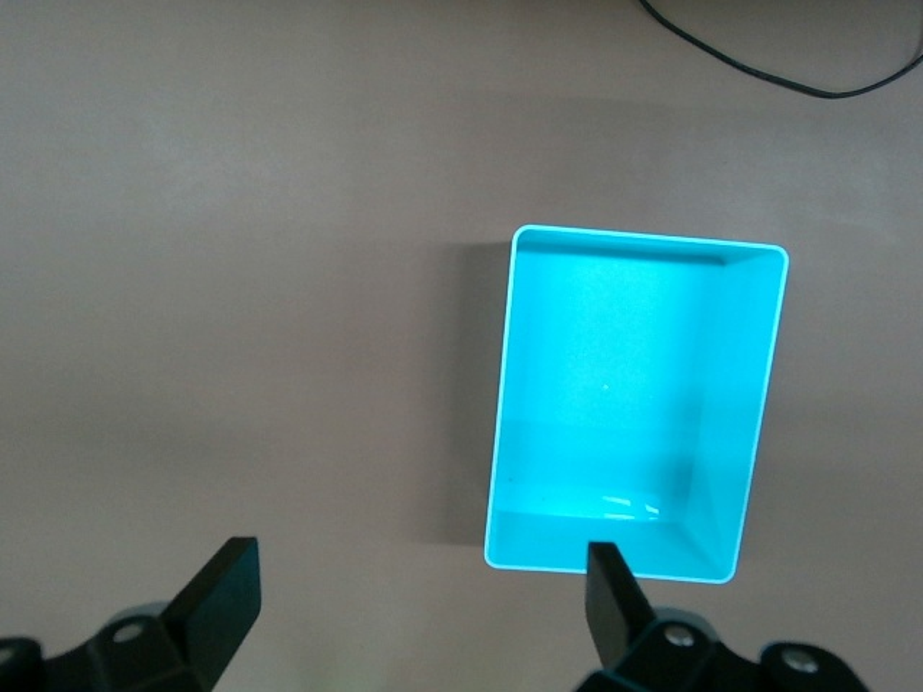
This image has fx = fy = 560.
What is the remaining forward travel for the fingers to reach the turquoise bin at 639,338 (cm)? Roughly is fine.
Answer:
40
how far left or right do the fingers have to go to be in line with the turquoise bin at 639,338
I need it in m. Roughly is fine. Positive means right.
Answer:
+0.19
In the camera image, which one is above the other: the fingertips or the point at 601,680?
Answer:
the fingertips
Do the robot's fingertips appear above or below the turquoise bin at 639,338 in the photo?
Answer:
below
